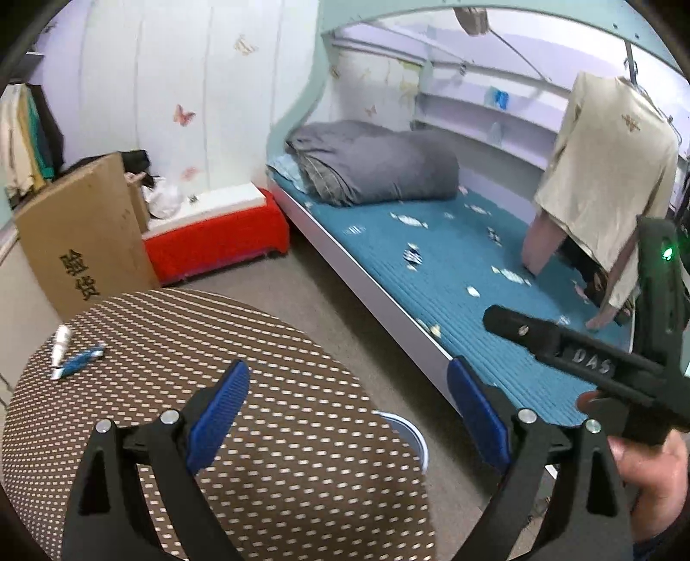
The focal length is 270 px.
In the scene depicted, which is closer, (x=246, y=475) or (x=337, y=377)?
(x=246, y=475)

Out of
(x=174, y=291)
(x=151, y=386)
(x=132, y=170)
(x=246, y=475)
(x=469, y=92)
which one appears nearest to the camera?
(x=246, y=475)

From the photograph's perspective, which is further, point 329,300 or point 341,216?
point 329,300

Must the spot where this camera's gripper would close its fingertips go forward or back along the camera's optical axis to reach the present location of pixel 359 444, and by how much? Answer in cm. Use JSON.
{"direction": "forward", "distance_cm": 6.8}

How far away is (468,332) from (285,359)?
58.0 centimetres

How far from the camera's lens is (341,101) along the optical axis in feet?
4.712

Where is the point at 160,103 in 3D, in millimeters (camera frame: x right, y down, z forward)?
(-993, -983, 886)

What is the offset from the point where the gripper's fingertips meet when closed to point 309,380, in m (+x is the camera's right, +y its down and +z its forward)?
(-0.035, 0.054, 0.111)

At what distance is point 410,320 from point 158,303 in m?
0.632

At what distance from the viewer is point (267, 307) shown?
1.272 m

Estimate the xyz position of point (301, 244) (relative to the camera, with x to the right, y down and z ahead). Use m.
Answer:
(-0.292, -0.283, 1.696)

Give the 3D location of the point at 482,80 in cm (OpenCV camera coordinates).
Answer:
(90.7, -138.6, 118.0)

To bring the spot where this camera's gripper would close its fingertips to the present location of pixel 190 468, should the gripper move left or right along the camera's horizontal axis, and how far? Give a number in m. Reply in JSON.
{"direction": "left", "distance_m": 0.046}

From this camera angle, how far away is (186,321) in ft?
0.910

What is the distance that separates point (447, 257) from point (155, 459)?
3.345ft

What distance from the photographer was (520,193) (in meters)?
1.326

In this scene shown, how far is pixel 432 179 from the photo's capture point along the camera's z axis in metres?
1.295

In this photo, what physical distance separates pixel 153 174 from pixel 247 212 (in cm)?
65.7

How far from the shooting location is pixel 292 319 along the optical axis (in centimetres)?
122.9

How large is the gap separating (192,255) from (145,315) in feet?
3.630

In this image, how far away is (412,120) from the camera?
1.779 metres

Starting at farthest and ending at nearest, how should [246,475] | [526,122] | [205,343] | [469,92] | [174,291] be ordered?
[469,92], [526,122], [174,291], [205,343], [246,475]

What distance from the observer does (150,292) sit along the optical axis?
302 millimetres

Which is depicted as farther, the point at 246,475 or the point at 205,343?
the point at 205,343

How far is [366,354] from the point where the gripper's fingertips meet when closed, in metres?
1.023

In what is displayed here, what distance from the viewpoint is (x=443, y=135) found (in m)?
1.652

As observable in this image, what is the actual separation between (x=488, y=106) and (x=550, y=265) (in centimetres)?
102.8
